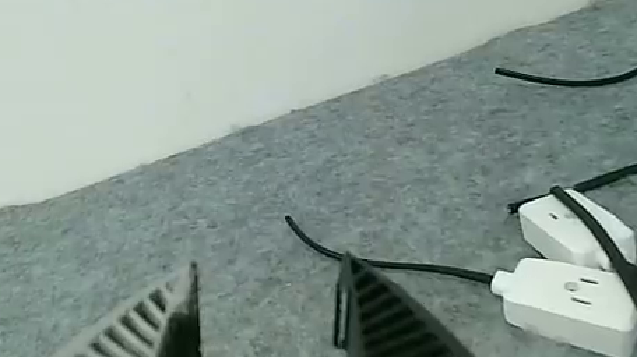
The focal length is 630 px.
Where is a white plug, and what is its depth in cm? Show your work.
Location: (569, 303)
Endpoints: (555, 341), (576, 267)
Size in pixels = √((576 − 555)² + (341 − 267)²) = 77 px
True size ≈ 3.3 cm
Distance = focal length × true size / size in pixels = 630 × 3.3 / 77 = 27.0 cm
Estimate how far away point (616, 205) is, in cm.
32.3
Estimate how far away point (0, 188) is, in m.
0.458
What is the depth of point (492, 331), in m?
0.276
